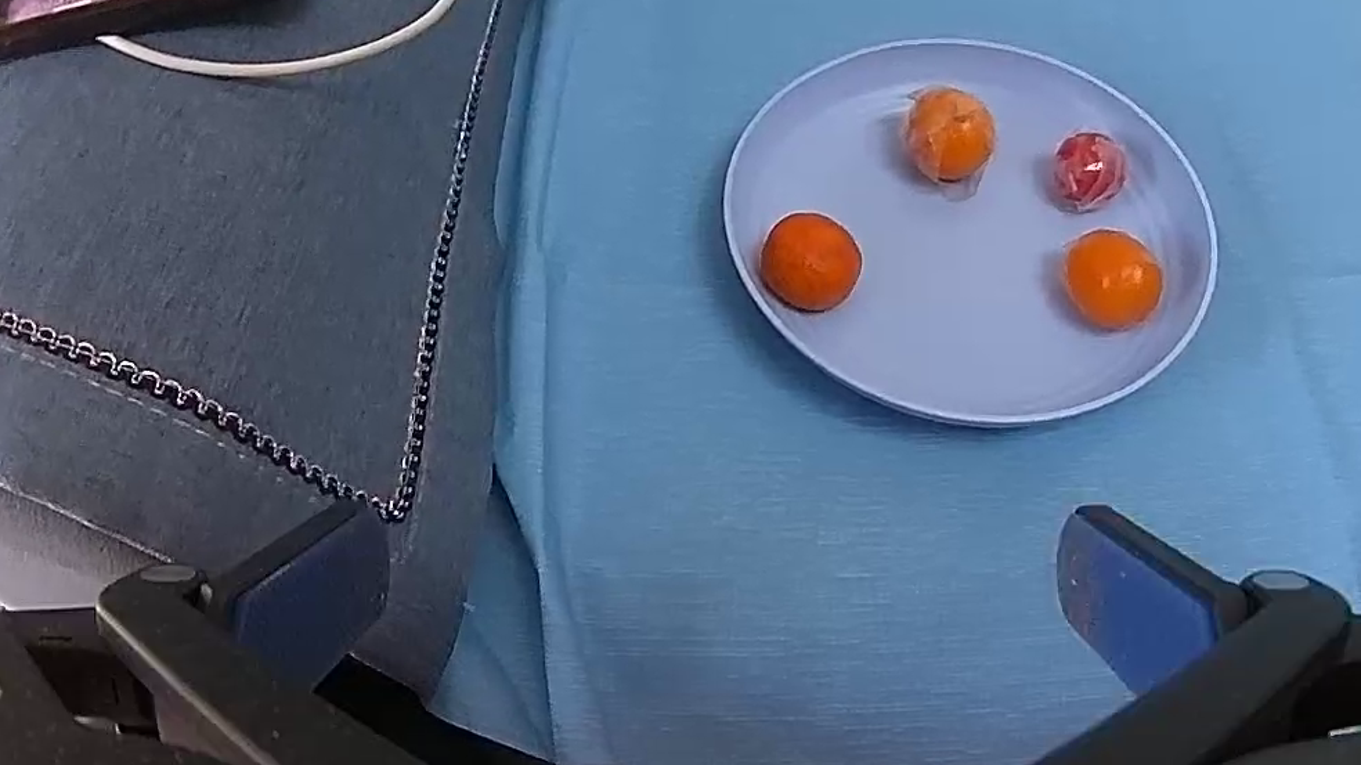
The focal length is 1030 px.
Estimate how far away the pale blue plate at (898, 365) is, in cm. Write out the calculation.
Real span ≈ 20.3 cm
Edge pixels: (733, 154), (1205, 311)
Apparent span = √((1205 - 733)² + (311 - 154)²) = 497 px
Distance = focal length × real span / apparent span = 1030 × 20.3 / 497 = 42.1 cm
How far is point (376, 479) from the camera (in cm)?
28.9
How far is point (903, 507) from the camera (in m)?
0.353
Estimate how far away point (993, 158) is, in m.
0.444
